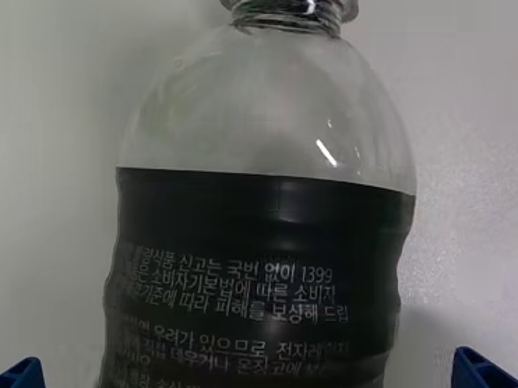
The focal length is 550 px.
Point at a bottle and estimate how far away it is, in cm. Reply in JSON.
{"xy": [252, 304], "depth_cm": 10.0}
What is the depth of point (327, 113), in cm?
11.5
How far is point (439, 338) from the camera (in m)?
0.16
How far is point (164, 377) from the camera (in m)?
0.10
